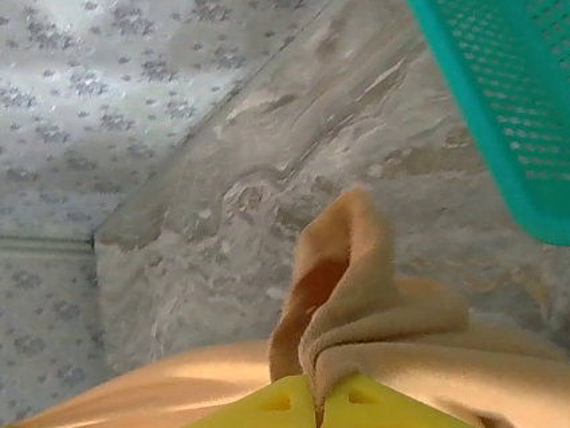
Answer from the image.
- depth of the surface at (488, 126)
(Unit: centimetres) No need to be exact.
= 31
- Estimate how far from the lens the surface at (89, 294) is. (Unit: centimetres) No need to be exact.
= 100
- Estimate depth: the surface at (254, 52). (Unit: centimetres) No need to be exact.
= 65
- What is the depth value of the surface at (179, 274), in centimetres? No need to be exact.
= 75
